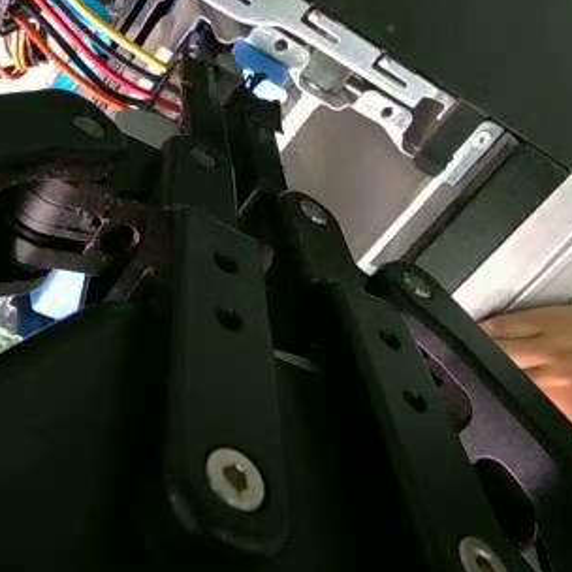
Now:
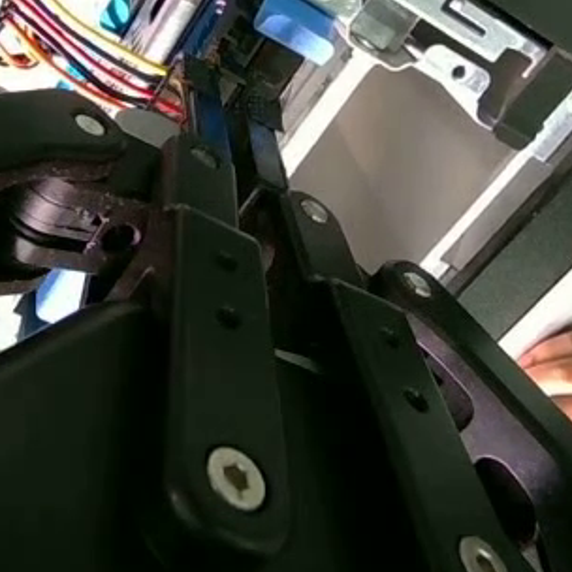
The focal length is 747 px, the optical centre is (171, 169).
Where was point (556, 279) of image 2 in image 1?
[462, 280]
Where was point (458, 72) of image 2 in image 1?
[386, 112]
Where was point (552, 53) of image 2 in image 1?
[459, 102]
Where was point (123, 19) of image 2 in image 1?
hidden
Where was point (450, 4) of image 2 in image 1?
[379, 63]
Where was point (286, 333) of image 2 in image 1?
on the gripper
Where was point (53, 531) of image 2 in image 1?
on the gripper
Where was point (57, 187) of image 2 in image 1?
moved
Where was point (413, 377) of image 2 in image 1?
on the gripper
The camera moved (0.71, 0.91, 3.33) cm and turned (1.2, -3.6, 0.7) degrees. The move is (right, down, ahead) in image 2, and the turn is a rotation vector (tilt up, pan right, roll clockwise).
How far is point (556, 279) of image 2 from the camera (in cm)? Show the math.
In image 1: (462, 280)
Lens distortion: small
With the camera's turn undone = (462, 280) rotated by (-1.2, 3.6, -0.7) degrees = (520, 295)
Shift in x = 520 − 556 = -36 px
Pixels from centre = 520 − 171 = 349 px
Depth = (focal length × move right − pixels from centre × move ahead) / shift = (747 × 0.71 − 349 × 3.33) / (-36) = (530.37 − 1162.17) / (-36) = -631.8 / (-36) = 17.5 cm
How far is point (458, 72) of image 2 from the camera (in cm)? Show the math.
In image 1: (386, 112)
Lens distortion: small
With the camera's turn undone = (386, 112) rotated by (-1.2, 3.6, -0.7) degrees = (437, 124)
Shift in y = 124 − 72 = 52 px
Pixels from centre = 124 − 169 = -45 px
Depth = (focal length × move down − pixels from centre × move ahead) / shift = (747 × 0.91 − (-45) × 3.33) / 52 = (679.77 − (-149.85)) / 52 = 829.62 / 52 = 16.0 cm
